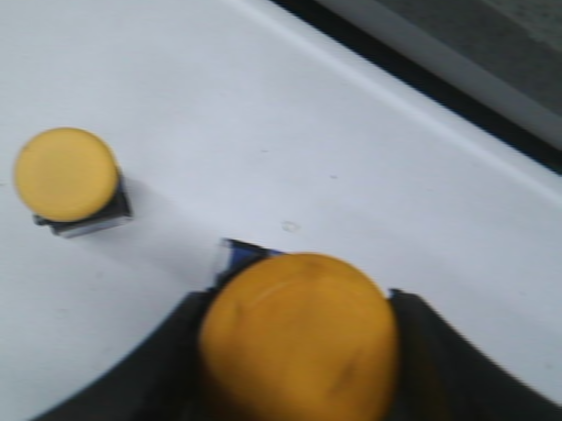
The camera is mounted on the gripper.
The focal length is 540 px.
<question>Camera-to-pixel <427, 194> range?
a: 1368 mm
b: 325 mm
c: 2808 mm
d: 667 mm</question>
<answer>b</answer>
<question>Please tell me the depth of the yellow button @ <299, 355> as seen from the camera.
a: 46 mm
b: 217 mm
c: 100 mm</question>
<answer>c</answer>
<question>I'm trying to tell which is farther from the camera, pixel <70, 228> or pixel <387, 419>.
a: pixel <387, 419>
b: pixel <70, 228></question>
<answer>b</answer>
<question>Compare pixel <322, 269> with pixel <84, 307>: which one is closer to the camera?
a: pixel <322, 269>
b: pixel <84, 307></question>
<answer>a</answer>
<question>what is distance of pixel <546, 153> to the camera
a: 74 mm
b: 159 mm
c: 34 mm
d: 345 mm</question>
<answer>d</answer>
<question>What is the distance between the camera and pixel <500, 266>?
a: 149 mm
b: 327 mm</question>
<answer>b</answer>
